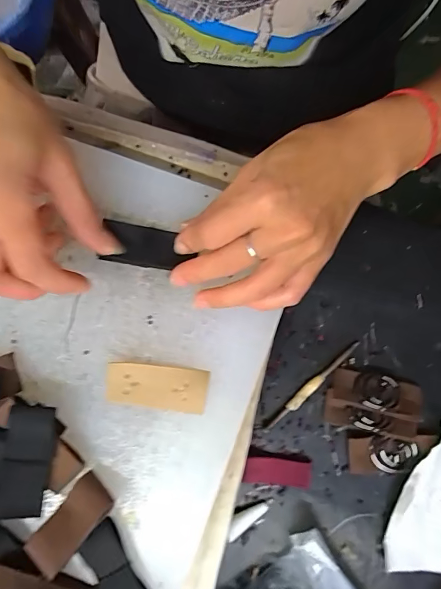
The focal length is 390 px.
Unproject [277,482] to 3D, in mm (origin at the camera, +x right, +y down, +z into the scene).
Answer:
(41, 135, 281)

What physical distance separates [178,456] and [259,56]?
0.276 meters

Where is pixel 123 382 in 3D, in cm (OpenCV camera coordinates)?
(-6.1, 5.6, 24.8)

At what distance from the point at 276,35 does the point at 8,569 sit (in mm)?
357

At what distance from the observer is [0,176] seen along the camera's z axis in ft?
0.630

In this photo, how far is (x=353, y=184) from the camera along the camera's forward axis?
220 millimetres

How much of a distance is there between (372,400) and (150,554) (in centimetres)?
17.6

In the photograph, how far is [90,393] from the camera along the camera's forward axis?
0.249 meters

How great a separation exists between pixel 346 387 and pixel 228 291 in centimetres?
12.3

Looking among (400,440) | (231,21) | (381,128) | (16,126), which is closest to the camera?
(16,126)

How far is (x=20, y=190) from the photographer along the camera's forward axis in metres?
0.196

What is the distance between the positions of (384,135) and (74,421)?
25.3 centimetres

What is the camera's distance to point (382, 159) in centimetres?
22.4

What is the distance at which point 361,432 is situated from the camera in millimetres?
282

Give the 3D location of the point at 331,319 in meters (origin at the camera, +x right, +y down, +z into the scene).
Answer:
(0.085, 0.019, 0.297)

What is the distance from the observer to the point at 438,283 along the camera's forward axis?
0.981 ft

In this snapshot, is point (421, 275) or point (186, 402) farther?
point (421, 275)

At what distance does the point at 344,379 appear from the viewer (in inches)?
11.29

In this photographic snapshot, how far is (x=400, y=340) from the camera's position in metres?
0.293

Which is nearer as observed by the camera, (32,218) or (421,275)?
(32,218)

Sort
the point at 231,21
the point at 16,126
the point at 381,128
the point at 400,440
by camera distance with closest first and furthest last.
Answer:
the point at 16,126, the point at 381,128, the point at 231,21, the point at 400,440

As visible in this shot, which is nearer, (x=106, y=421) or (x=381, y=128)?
(x=381, y=128)

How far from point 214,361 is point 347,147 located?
0.487ft
